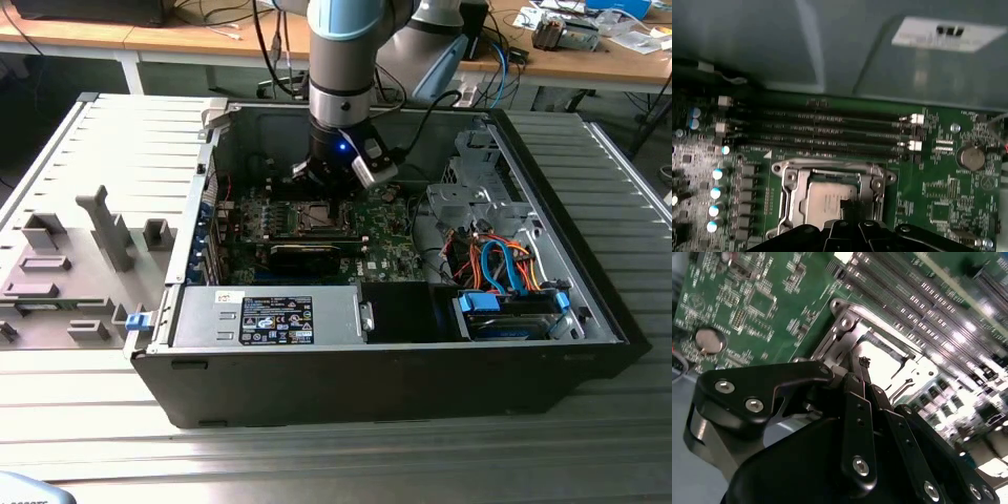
Prompt: Figure out whether the surface at [717, 71] or the cpu cover @ [829, 171] is nearer the camera.
(A) the cpu cover @ [829, 171]
(B) the surface at [717, 71]
Response: B

Prompt: How far away does the surface at [831, 13] sit from the point where this was shot?
(A) 1.4 inches
(B) 4.2 inches
(C) 7.4 inches
(D) 2.4 inches
Response: D

Prompt: How far off is the surface at [708, 189] from whoever took this picture?
(A) 4.3 inches
(B) 6.7 inches
(C) 10.2 inches
(D) 2.8 inches
Response: B

Prompt: What's the distance from my viewpoint to the surface at [774, 138]?
(A) 13.6 inches
(B) 56.0 inches
(C) 6.7 inches
(D) 27.6 inches
Response: C

Prompt: The surface at [934, 61] vs the surface at [977, 122], which is nearer the lens?
(A) the surface at [934, 61]
(B) the surface at [977, 122]
Response: A

Prompt: What's the z-distance of the surface at [722, 120] from the camera?
(A) 4.0 inches
(B) 1.7 inches
(C) 2.6 inches
(D) 6.1 inches
Response: D

